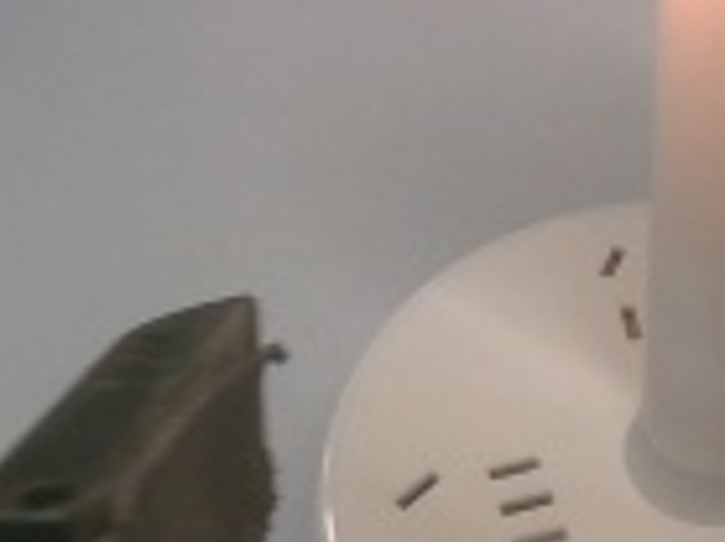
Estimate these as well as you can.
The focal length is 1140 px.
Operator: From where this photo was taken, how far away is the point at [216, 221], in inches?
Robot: 10.0 inches
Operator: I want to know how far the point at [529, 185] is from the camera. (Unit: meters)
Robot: 0.252 meters
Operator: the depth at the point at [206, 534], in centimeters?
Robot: 8.4 centimeters
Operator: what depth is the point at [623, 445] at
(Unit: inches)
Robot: 6.4 inches
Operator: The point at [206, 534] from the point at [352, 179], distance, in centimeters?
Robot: 18.1 centimeters
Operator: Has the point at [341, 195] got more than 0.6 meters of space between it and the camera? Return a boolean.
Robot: False
